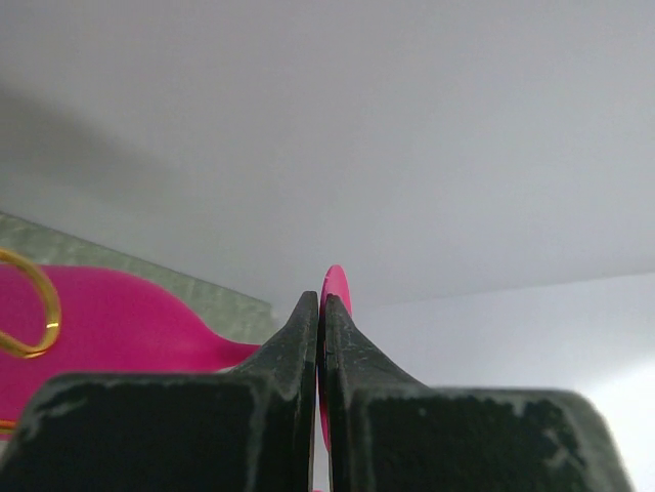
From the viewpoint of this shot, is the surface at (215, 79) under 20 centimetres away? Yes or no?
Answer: no
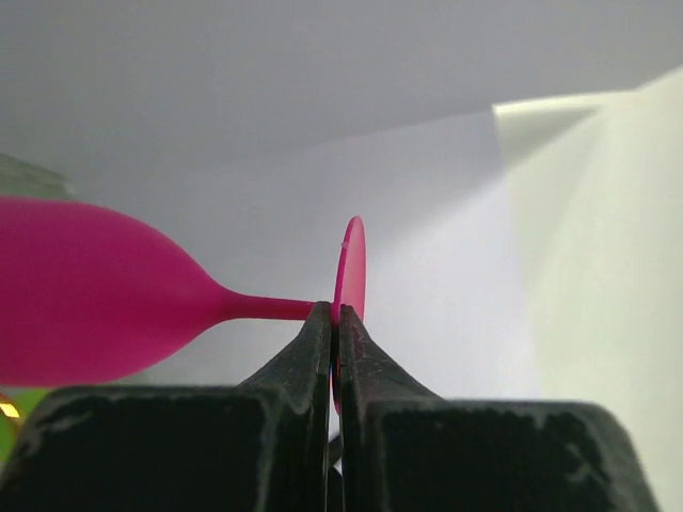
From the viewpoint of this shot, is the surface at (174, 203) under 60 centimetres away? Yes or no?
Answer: no
